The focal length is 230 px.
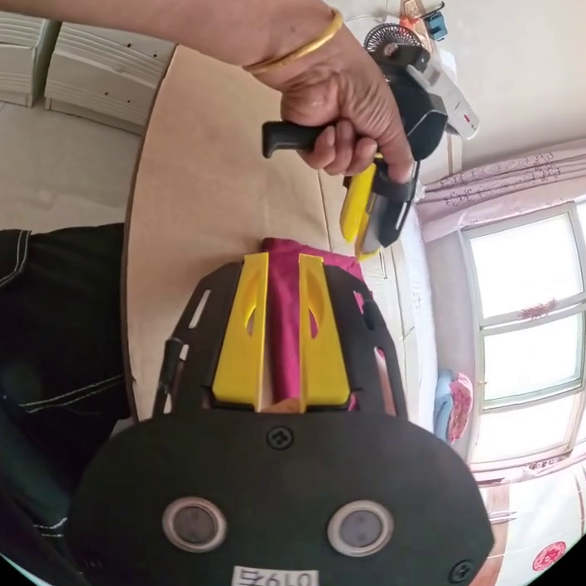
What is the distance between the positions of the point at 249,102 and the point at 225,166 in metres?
0.176

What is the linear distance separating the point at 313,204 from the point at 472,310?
136.56 inches

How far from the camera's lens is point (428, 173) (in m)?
2.508

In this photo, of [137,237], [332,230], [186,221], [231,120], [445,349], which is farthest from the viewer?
[445,349]

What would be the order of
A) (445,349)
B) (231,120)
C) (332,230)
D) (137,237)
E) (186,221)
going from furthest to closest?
(445,349)
(332,230)
(231,120)
(186,221)
(137,237)

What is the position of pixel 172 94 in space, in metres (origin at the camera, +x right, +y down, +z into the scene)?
(-0.151, -0.243, 0.195)

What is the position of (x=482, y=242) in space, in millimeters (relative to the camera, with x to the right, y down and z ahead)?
(3015, -672, 2914)

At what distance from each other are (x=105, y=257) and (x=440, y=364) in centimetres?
375.2

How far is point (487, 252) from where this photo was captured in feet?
9.496

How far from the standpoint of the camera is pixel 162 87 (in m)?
0.183

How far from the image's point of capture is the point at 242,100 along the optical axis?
0.296 m

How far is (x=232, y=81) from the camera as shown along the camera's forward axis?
280 mm

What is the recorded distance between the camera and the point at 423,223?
2935 mm

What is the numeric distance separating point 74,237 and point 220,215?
19.1 cm

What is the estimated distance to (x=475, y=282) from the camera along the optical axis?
2895mm

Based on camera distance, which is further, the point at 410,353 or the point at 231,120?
the point at 410,353

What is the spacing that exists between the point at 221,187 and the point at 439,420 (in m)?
3.178

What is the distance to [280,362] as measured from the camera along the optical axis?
0.294 m

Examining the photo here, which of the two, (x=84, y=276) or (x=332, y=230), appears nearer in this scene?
(x=84, y=276)

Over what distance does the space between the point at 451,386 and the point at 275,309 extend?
9.929 feet

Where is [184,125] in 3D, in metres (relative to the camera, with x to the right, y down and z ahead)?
(-0.132, -0.198, 0.212)

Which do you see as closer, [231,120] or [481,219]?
[231,120]

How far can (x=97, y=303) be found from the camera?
193mm
